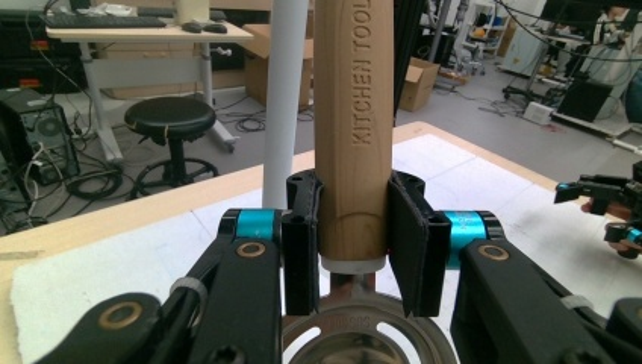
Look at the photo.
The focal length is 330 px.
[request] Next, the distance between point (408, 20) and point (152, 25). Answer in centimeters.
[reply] 114.5cm
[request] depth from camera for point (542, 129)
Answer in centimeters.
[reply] 288.6cm
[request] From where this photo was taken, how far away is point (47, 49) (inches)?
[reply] 80.7in
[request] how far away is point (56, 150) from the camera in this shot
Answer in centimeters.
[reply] 138.3cm
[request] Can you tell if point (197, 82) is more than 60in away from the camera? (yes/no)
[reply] yes
